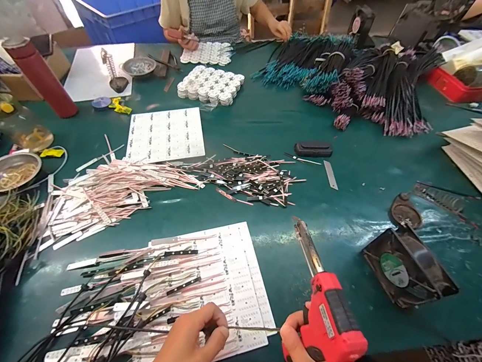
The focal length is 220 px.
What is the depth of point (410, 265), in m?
0.389
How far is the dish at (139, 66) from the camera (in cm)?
88.7
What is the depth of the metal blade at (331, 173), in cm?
62.0
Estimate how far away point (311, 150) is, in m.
0.646
